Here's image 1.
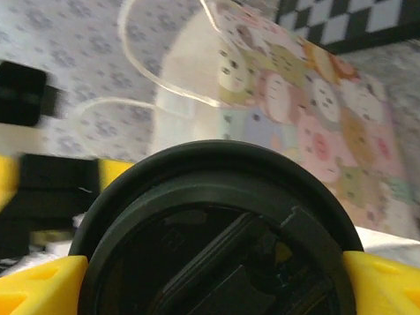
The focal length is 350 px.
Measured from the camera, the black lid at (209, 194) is 8 cm away.
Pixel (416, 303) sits 7 cm from the camera.
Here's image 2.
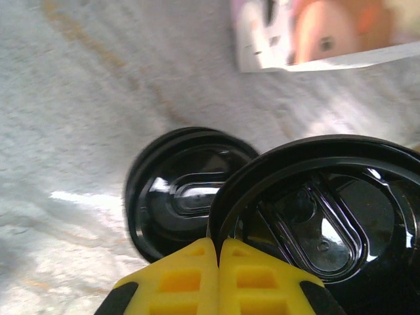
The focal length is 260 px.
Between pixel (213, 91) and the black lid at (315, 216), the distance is 11 cm.
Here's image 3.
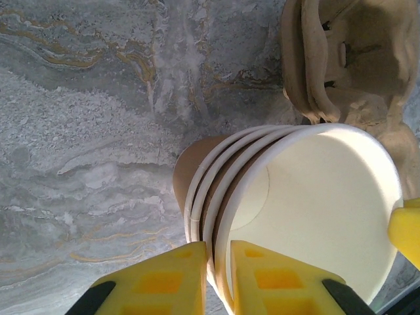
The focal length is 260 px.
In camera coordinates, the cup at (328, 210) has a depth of 14 cm.
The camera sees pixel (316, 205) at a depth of 15 cm.
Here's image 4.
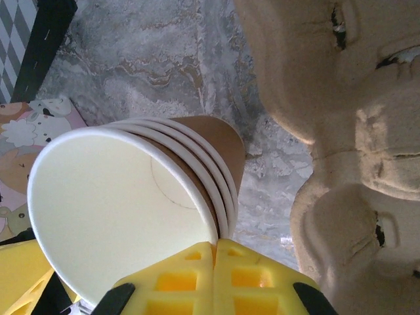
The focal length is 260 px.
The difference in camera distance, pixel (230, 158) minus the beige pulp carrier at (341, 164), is 3 cm.
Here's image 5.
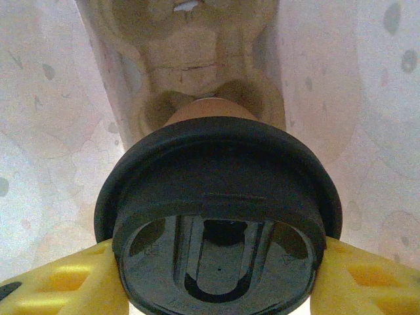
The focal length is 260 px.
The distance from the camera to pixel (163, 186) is 7 cm.
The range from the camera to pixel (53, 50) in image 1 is 71 cm.
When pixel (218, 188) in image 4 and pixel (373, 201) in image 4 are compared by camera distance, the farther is pixel (373, 201) in image 4.
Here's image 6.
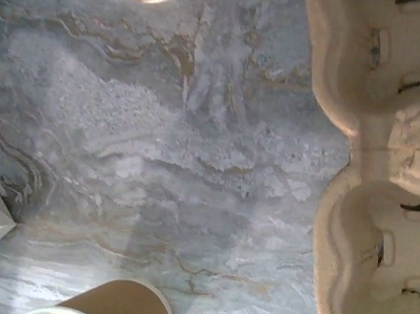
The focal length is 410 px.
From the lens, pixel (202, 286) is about 28 cm away.
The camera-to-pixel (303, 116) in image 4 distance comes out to 11 cm.
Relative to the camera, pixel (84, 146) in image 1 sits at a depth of 76 cm.
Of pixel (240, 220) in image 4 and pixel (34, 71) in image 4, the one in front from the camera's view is pixel (240, 220) in image 4.
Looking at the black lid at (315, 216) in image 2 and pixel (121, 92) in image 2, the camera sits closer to the black lid at (315, 216) in image 2.
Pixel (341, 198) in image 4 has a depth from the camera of 13 cm.
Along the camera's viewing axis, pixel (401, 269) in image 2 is 10 cm out.
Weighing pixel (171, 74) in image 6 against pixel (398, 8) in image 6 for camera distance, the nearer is pixel (398, 8) in image 6.
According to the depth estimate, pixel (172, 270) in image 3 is 7 cm from the camera.
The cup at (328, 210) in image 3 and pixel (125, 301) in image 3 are 12 cm apart.
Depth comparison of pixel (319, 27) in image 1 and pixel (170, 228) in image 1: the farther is pixel (319, 27) in image 1.
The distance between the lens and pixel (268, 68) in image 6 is 27 cm.
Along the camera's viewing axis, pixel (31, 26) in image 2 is 14 cm out.
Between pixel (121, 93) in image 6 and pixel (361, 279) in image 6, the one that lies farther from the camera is pixel (121, 93) in image 6.
